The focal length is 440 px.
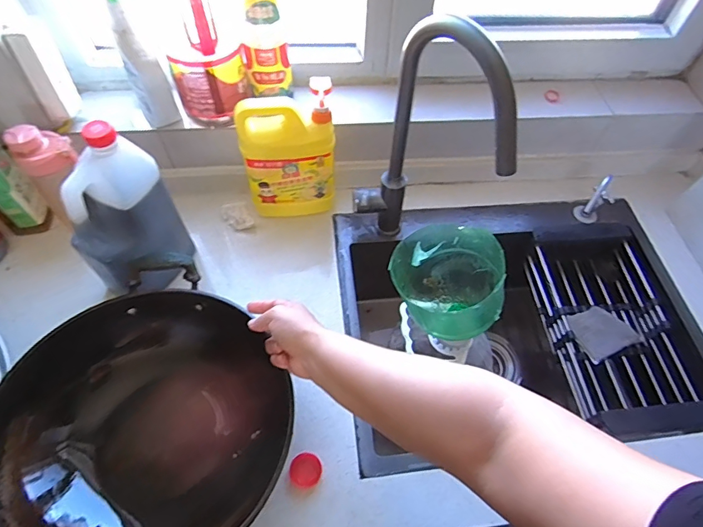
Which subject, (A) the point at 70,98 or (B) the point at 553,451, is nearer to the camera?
(B) the point at 553,451

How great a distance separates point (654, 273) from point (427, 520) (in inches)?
22.90

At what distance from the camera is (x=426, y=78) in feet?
2.724

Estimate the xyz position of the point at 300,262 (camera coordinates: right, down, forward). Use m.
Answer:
(-0.087, -0.001, 0.761)

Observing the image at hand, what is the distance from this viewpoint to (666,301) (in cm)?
72.8

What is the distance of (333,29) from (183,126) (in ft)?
0.995

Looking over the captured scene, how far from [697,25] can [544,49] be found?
249 millimetres

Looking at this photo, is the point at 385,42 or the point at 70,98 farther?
the point at 385,42

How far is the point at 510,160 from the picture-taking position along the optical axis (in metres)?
0.468

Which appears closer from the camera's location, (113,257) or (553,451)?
(553,451)

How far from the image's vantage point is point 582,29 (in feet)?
2.371

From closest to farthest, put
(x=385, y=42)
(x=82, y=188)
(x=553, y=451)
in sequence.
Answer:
(x=553, y=451)
(x=82, y=188)
(x=385, y=42)

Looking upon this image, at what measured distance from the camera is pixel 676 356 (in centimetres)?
70.9

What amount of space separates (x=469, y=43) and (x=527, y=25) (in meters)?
0.403

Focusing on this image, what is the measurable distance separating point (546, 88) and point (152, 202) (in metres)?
0.707

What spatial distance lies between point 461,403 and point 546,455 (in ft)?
0.233

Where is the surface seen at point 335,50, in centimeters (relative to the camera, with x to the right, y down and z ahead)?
(-2.7, -37.3, 76.8)

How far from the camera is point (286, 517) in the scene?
1.787 ft

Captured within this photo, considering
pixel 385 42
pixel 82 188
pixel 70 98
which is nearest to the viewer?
pixel 82 188

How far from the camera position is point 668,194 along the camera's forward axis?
0.871 m

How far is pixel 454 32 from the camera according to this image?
44.8 centimetres

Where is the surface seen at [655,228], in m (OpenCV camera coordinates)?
(0.570, -0.066, 0.796)

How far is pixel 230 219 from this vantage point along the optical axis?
778 millimetres
